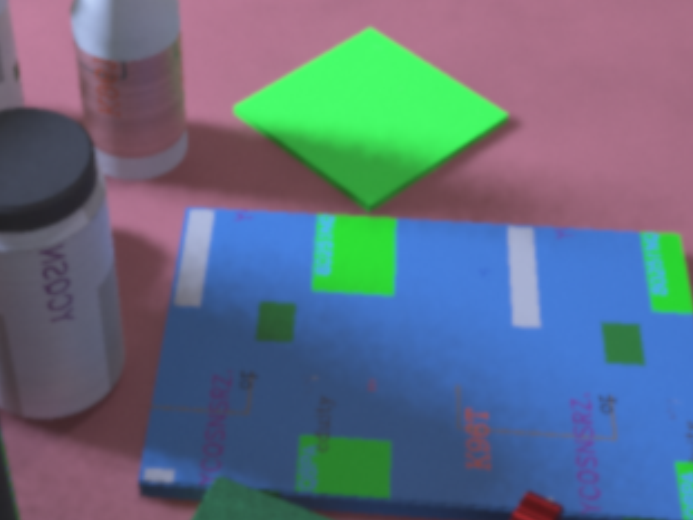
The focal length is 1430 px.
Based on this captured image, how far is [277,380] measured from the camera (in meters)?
0.64

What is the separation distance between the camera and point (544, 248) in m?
0.70

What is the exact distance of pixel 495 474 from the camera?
608 millimetres

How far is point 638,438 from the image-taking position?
0.62 metres

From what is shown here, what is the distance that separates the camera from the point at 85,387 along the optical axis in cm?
61.8

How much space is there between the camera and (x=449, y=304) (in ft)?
2.20

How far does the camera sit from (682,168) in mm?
758

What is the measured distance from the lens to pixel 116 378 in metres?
0.64
